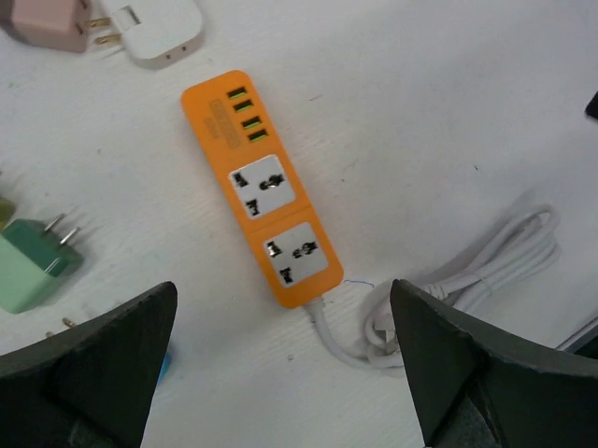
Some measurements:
In the frame, is the orange power strip to the right or to the left of the green USB plug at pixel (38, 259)?
right
vertically in the picture, does the green USB plug go down or up to reach the orange power strip?
up
is the orange power strip more than 63 mm across
Reply YES or NO.
NO
